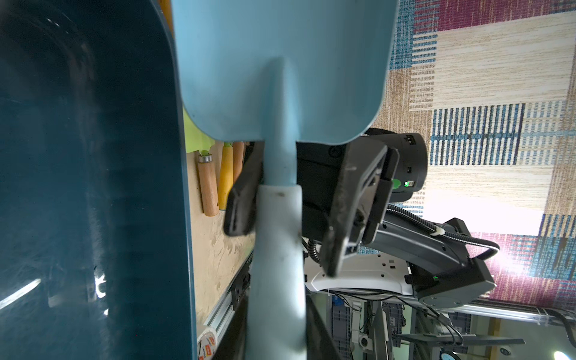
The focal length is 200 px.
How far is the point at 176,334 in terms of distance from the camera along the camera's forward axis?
175 millimetres

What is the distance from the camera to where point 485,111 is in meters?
0.528

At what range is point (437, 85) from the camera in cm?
54.6

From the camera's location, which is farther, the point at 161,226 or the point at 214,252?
the point at 214,252

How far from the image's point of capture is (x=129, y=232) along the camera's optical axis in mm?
169

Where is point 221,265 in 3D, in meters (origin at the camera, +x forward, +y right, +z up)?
(0.352, -0.101, -0.148)

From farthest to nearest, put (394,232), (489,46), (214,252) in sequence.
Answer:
(489,46) → (214,252) → (394,232)

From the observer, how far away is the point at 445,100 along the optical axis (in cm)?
54.7

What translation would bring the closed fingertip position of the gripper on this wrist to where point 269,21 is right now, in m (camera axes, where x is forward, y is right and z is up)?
(-0.030, -0.003, 0.097)

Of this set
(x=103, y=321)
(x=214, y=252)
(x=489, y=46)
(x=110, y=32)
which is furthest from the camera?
(x=489, y=46)

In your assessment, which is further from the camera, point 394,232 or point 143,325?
point 394,232

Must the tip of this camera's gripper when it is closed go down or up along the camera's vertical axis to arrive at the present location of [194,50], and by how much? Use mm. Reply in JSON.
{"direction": "up", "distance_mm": 89}

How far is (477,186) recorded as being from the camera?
562 millimetres

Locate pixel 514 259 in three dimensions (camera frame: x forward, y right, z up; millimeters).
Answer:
(566, 663, -222)

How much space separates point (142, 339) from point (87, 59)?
22.2 centimetres

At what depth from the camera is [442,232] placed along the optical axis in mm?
293

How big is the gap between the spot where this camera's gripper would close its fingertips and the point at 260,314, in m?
0.031

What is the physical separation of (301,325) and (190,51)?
0.304 feet

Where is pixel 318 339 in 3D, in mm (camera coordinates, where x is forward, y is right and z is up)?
(65, 13, -50)

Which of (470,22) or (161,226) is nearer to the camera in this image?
(161,226)

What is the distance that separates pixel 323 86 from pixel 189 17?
4.7 centimetres

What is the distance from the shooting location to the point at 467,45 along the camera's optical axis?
514mm

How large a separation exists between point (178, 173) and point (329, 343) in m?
0.144

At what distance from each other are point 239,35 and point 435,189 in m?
0.713

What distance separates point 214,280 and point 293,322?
31.1 cm

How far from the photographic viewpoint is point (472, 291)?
0.288m

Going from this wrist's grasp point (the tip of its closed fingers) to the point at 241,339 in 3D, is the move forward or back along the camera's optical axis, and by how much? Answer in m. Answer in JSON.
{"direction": "back", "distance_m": 0.028}
